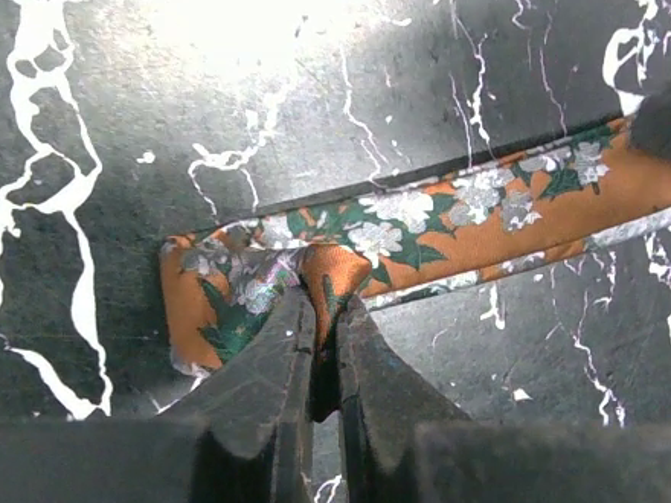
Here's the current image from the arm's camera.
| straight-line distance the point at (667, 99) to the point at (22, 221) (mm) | 165 |
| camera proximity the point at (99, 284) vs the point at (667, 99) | point at (667, 99) |
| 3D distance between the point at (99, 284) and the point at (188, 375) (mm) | 38 |
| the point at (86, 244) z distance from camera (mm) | 187 |
